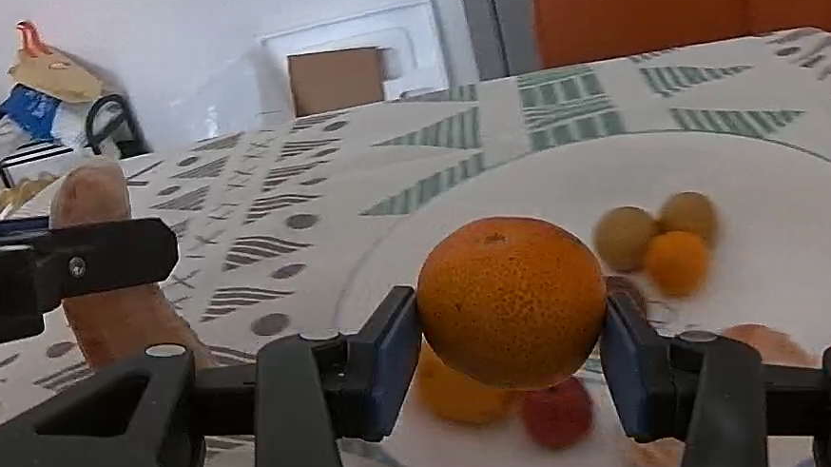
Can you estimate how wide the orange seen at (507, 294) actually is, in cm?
3.4 cm.
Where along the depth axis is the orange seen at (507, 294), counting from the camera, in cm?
12.3 cm.
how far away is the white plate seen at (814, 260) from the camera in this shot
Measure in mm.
245 mm.
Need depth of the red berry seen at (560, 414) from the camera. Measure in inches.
8.0 in.
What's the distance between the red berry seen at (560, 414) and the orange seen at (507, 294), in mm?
99 mm.
